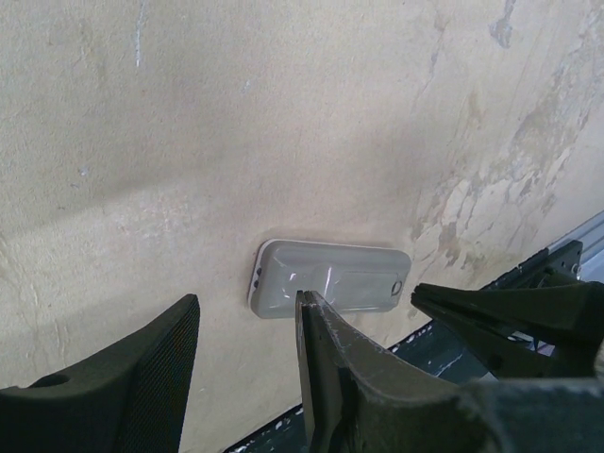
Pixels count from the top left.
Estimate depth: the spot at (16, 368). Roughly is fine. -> 18 centimeters.
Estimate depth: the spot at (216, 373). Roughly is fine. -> 25 centimeters.
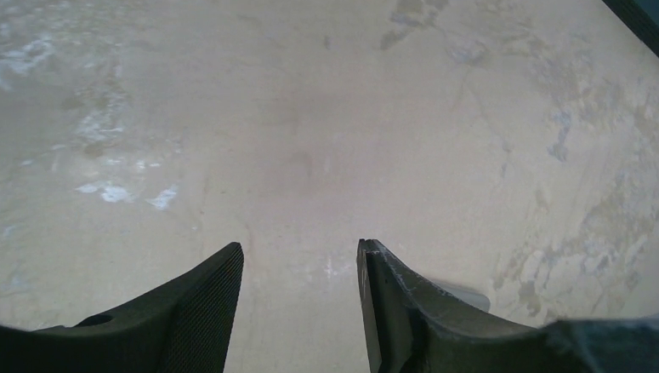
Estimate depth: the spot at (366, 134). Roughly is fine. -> 34 centimeters.
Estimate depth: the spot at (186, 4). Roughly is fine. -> 28 centimeters.
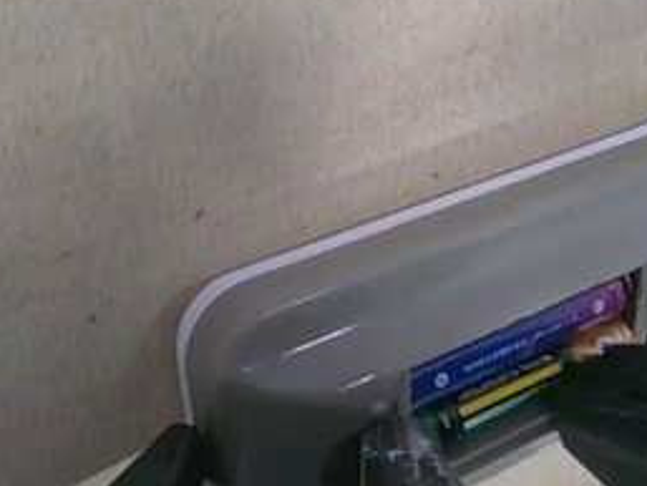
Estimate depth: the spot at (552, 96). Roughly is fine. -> 17 centimeters.
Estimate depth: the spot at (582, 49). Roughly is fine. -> 18 centimeters.
